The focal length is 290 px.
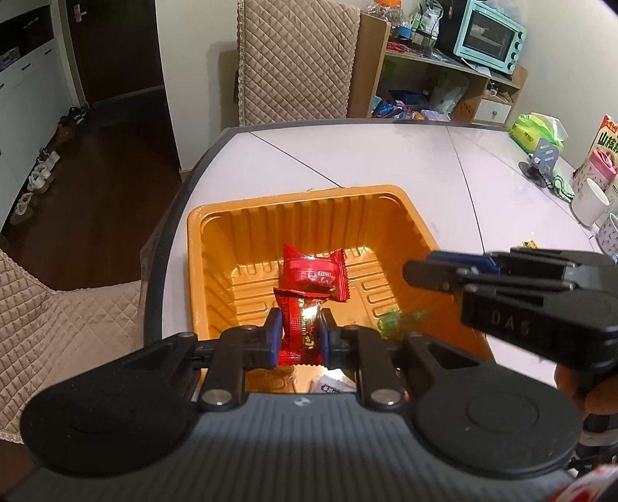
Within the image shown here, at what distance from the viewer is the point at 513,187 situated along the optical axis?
1.478ft

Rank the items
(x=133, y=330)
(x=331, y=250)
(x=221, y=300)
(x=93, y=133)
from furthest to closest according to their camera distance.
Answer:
1. (x=93, y=133)
2. (x=133, y=330)
3. (x=331, y=250)
4. (x=221, y=300)

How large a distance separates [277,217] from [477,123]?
1363mm

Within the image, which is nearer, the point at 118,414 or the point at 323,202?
the point at 118,414

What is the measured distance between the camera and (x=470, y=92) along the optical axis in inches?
40.86

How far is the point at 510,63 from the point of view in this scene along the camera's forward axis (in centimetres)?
93.4

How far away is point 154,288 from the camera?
0.883 feet

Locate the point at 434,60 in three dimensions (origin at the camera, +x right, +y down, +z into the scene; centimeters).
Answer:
(50.0, -68.9, 83.4)

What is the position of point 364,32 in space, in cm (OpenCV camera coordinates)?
(22.5, -76.1, 81.5)

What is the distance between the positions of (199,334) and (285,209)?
137mm

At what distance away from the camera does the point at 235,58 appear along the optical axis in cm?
102.6

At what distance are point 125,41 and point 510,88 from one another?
288.7cm

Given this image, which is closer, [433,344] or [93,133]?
[433,344]

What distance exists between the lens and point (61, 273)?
3.358 feet

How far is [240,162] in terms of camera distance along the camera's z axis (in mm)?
402

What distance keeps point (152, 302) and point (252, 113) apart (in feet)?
3.018

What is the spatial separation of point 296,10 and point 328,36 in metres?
0.158

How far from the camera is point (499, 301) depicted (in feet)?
0.336

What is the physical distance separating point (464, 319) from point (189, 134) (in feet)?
4.680

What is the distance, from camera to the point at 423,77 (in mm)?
1252

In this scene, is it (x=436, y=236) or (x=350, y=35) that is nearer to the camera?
(x=436, y=236)

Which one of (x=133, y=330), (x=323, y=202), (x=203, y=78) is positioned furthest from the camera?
(x=203, y=78)

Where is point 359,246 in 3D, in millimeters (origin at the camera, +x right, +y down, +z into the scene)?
(65, 3, 319)
